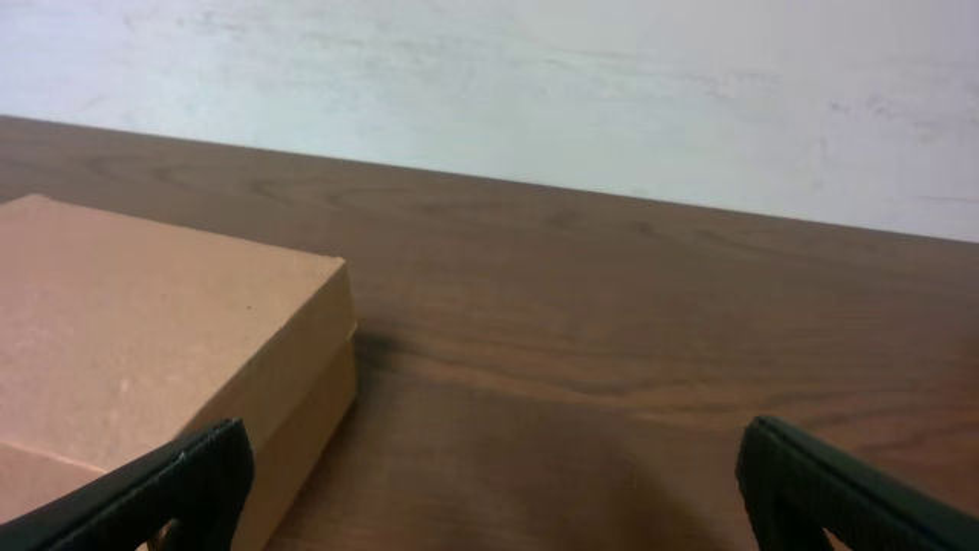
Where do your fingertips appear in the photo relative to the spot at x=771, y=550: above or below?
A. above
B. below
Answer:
A.
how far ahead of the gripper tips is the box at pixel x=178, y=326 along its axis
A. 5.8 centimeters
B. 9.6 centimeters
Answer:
B.
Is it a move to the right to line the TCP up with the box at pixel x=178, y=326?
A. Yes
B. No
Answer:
B.
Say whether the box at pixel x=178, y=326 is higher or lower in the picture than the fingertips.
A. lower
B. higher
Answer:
B.
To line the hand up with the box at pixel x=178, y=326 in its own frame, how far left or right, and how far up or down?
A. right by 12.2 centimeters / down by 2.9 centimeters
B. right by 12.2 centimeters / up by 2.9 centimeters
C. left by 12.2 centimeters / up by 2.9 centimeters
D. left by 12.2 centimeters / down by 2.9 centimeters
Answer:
D.
